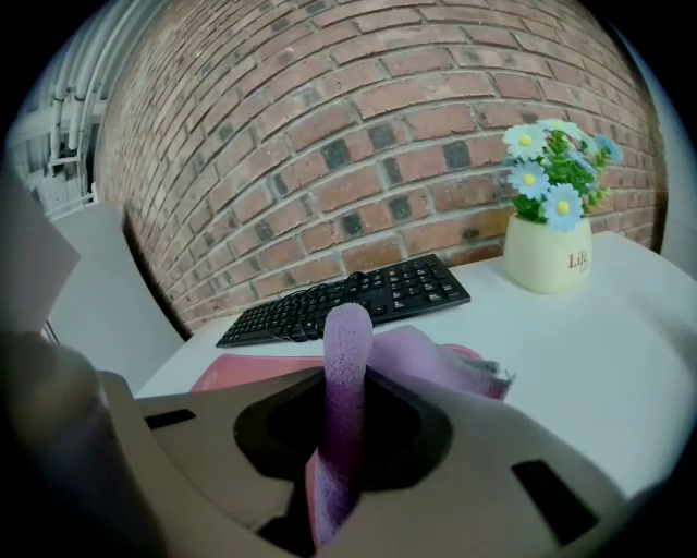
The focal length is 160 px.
**Question:** How far is the cloth located at x=346, y=383 from where the picture was taken? I need it in cm. A rough figure will do. Write numbers in words.
**Answer:** Nine centimetres

**Question:** What's the depth to pixel x=395, y=211? I need it in cm. A rough figure will do. Write numbers in words.
**Answer:** Twenty-five centimetres

**Question:** depth from camera for pixel x=349, y=170
I need it in cm. A rough figure will do. Write numbers in words.
**Answer:** Twenty-three centimetres

